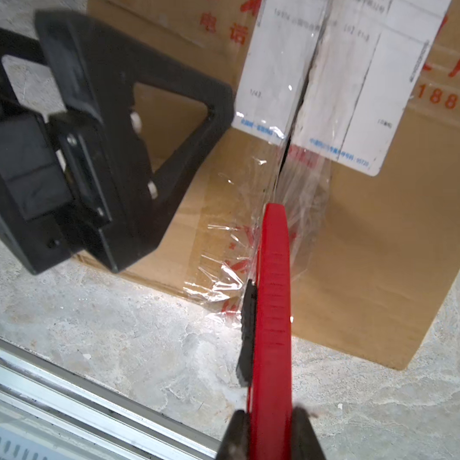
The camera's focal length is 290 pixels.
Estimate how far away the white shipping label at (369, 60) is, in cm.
12.7
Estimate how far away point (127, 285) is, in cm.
29.0
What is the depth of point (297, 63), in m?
0.132
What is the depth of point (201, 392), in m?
0.316
